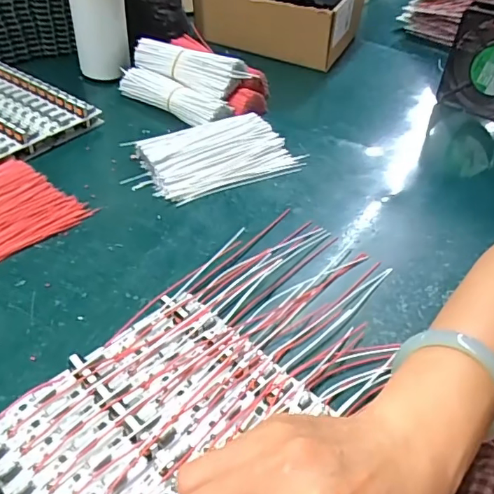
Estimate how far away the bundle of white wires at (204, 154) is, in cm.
51.4
